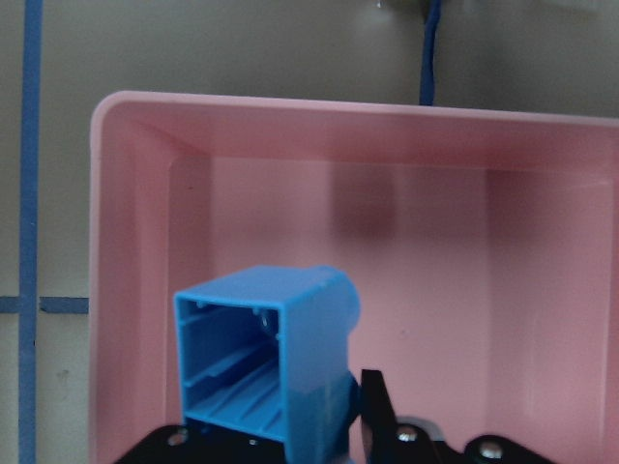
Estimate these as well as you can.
- hey which is further back, the blue block at pixel <265, 362> or the surface at <325, 171>
A. the blue block at pixel <265, 362> B. the surface at <325, 171>
- B.
- Roughly how much farther back than the surface at <336, 145> is the surface at <459, 223>?
A. 5.4 cm B. 3.7 cm
- A.
- How far is the surface at <172, 148> from where the picture was taken?
A. 16.0 cm B. 26.1 cm
- B.
- What's the distance to the surface at <114, 367> from the camera position?
A. 19.6 cm B. 38.6 cm
- A.
- In the actual world, the blue block at pixel <265, 362> is how far from the surface at <172, 148>?
A. 14.6 cm B. 9.7 cm
- A.
- i need the depth for the surface at <249, 223>
A. 28.4 cm B. 19.5 cm
- A.
- How far is the surface at <562, 324> from where the picture was taken?
A. 8.9 cm B. 13.5 cm C. 31.1 cm D. 20.5 cm
- C.
- How far from the surface at <562, 324> is the surface at <325, 171>?
A. 11.7 cm B. 19.6 cm
- B.
